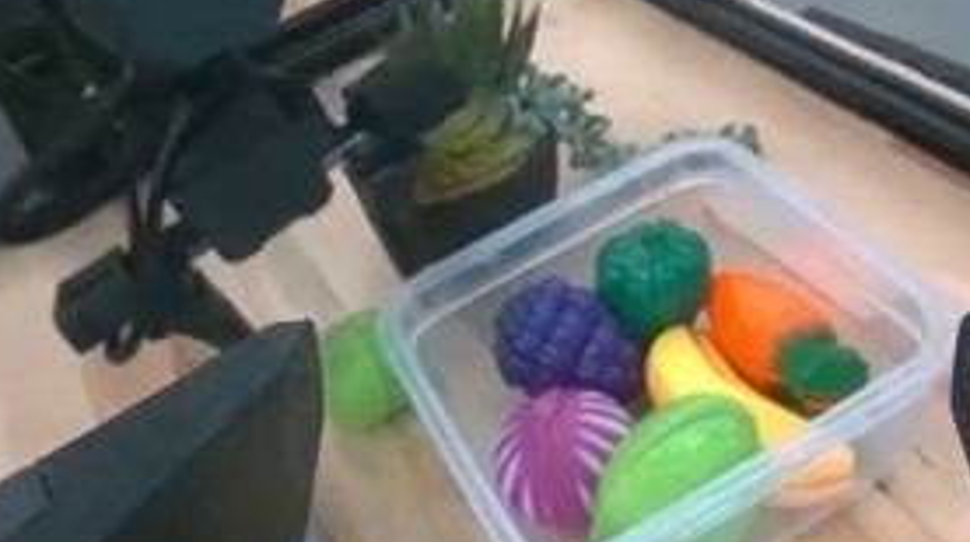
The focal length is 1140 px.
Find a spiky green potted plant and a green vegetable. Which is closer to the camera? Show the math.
Spiky green potted plant: pixel (477, 176), depth ~ 52.5 cm
Green vegetable: pixel (656, 260), depth ~ 45.8 cm
Compare the depths: 45.8 < 52.5
Closer to the camera: green vegetable
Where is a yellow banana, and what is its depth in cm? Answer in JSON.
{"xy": [688, 368], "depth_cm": 43.1}
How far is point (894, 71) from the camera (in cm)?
58.2
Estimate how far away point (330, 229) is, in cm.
63.4
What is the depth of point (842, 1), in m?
2.404
